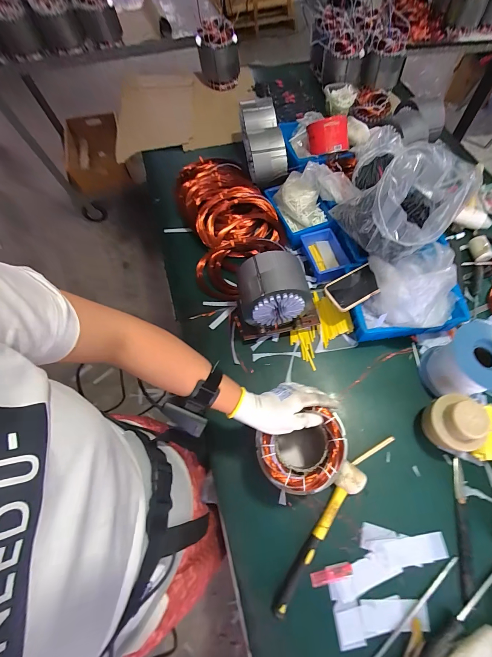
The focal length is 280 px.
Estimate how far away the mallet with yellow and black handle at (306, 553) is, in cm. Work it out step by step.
Opposite edges: (359, 468), (272, 608)
Physical size ≈ 31.5 cm
Size in the image = √((359 - 272)² + (608 - 468)²) = 165 px
Distance from the camera = focal length · physical size / size in the image = 280 · 31.5 / 165 = 53.5 cm
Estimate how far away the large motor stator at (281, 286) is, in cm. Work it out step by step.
Opposite edges: (264, 251), (281, 330)
Physical size ≈ 18.3 cm
Size in the image = √((281 - 264)² + (330 - 251)²) = 81 px
Distance from the camera = focal length · physical size / size in the image = 280 · 18.3 / 81 = 63.3 cm
